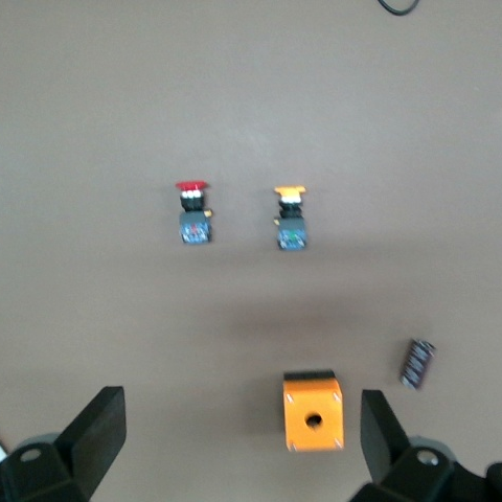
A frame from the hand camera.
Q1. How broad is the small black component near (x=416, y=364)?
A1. 33 millimetres

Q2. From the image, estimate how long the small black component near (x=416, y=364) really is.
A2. 68 millimetres

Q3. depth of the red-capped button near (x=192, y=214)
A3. 510 millimetres

